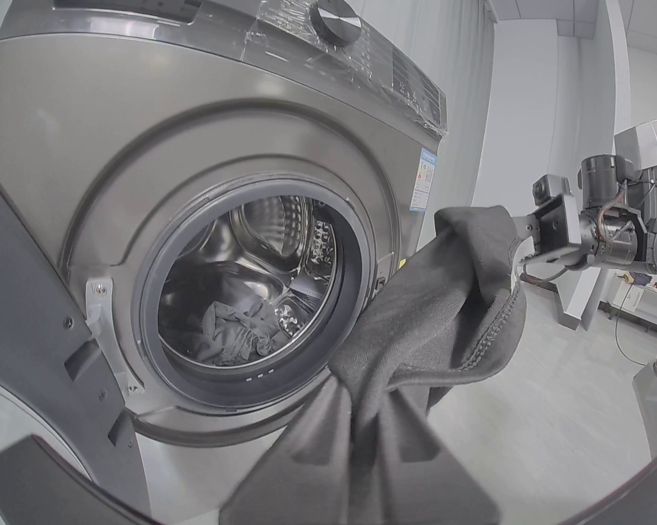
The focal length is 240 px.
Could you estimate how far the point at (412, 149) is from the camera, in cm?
34.7

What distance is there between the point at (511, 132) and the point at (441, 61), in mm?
1148

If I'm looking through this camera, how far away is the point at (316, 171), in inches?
10.4

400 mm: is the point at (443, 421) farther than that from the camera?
Yes

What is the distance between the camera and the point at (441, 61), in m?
1.061

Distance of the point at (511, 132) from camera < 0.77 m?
No

